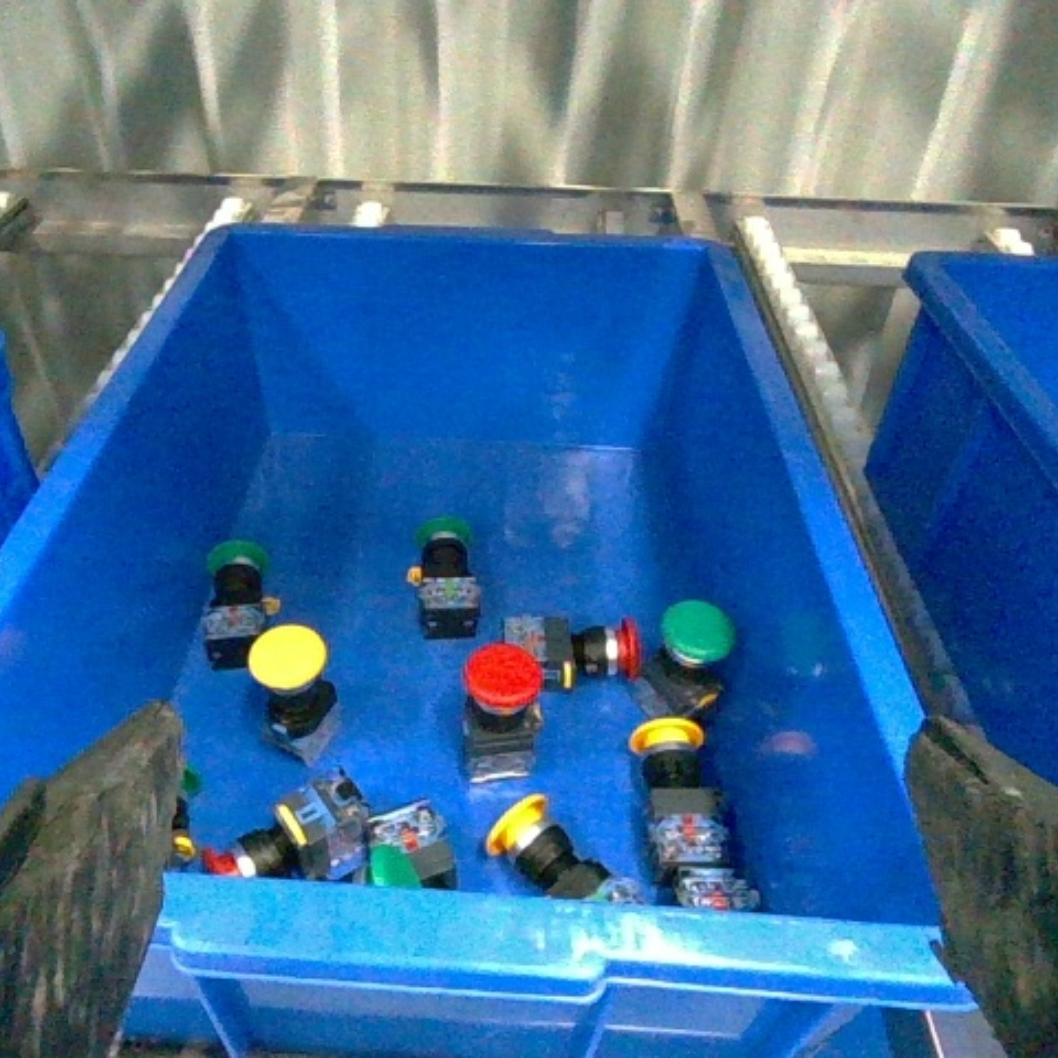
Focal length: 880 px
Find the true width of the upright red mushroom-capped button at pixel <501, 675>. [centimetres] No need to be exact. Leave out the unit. 4
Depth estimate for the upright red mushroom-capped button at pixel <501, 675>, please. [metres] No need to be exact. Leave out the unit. 0.44
